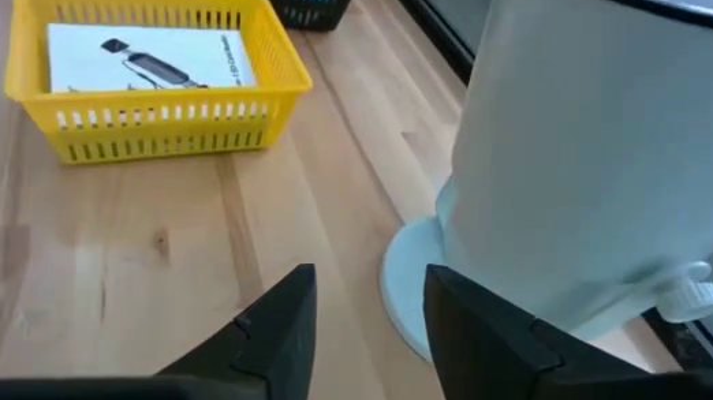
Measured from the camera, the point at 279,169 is 29 centimetres away.
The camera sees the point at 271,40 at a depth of 30 centimetres.
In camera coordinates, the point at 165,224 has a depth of 24 centimetres.
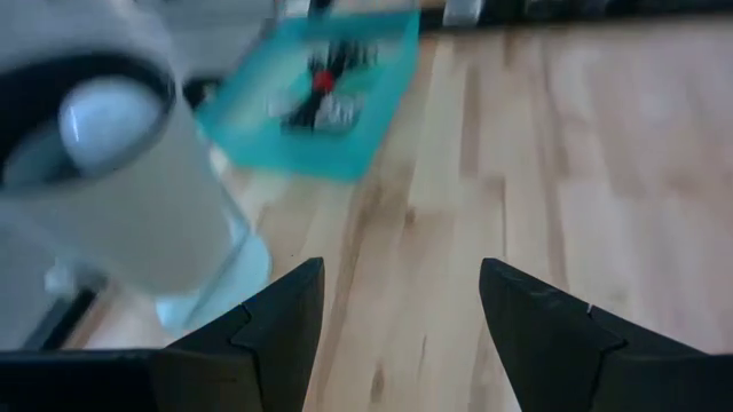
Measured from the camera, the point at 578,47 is 46 centimetres away.
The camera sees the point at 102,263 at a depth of 21 centimetres.
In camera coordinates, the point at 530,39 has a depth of 49 centimetres.
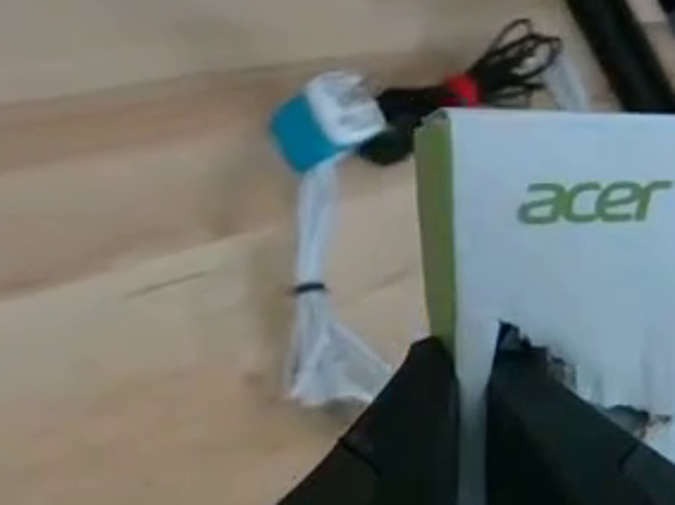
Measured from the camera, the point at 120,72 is 33 centimetres away.
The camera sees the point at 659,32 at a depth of 69 centimetres.
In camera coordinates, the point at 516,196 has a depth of 10 centimetres.
